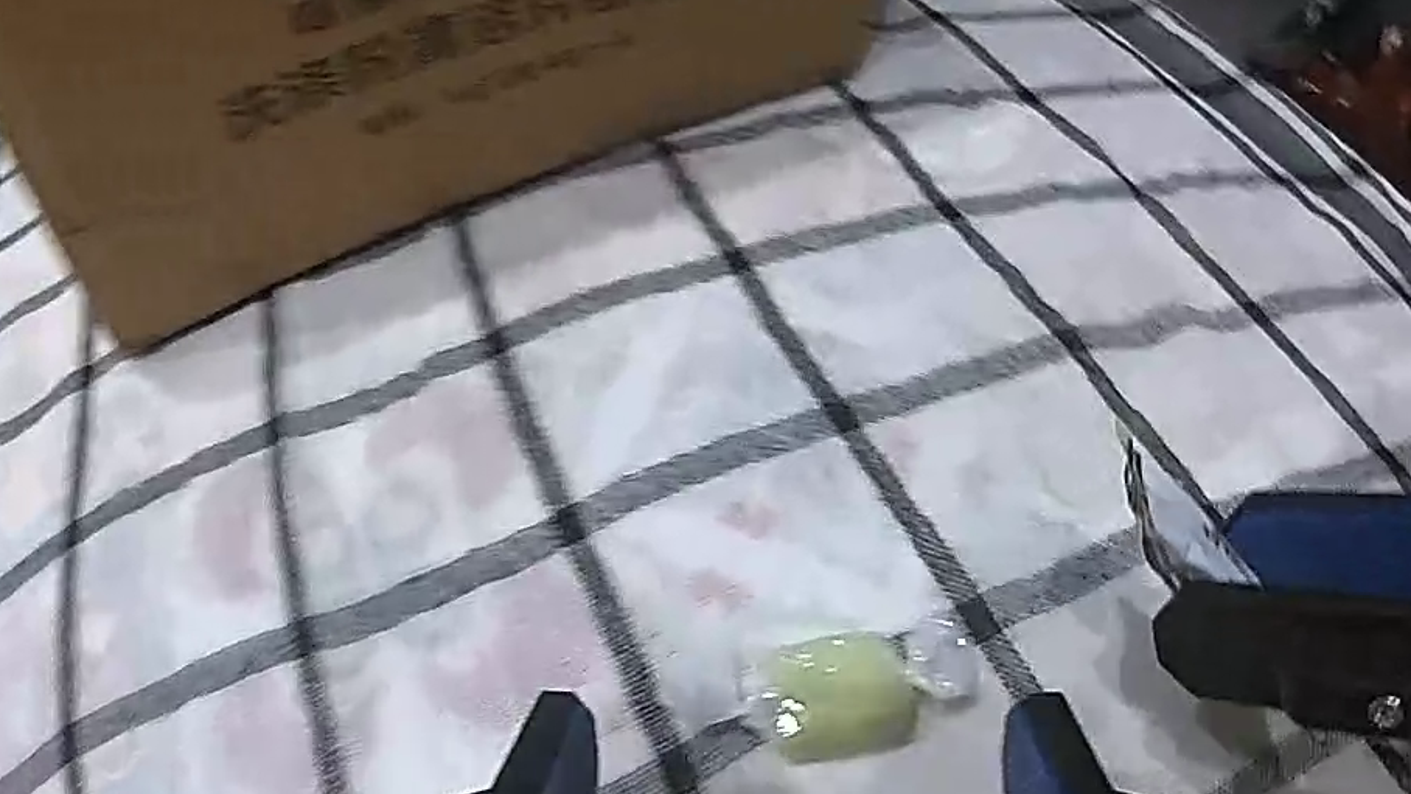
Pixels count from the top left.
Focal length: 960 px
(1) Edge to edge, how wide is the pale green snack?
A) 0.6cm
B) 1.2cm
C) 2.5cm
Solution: C) 2.5cm
